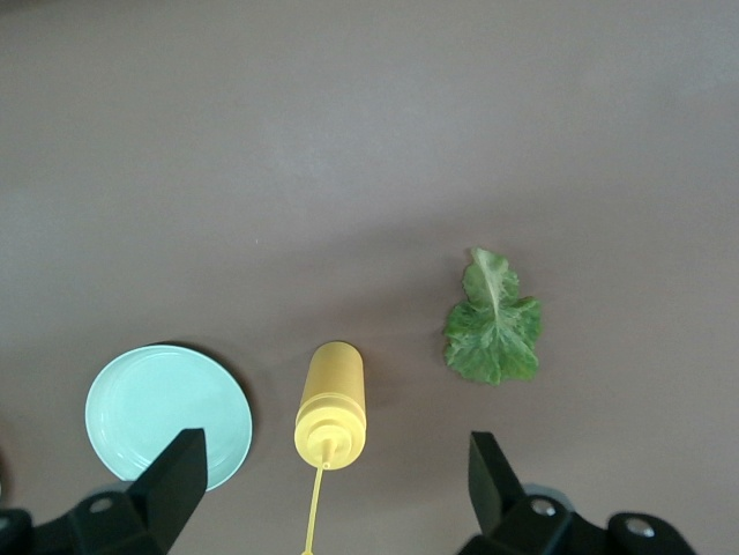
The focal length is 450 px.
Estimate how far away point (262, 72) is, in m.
0.48
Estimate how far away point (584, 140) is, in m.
0.49
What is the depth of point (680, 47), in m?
0.48
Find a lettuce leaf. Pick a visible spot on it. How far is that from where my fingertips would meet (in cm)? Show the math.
Where the fingertips would meet: at (342, 442), depth ~ 16.4 cm
Lettuce leaf: at (494, 323), depth ~ 51.7 cm
Ahead = object depth - fingertip depth = 51.7 - 16.4 = 35.3 cm
Right of the fingertips ~ 15.3 cm
Down from the fingertips ~ -0.9 cm
Total distance = sqrt(ahead**2 + right**2 + down**2) = sqrt(35.3**2 + 15.3**2 + (-0.9)**2) = 38.5 cm
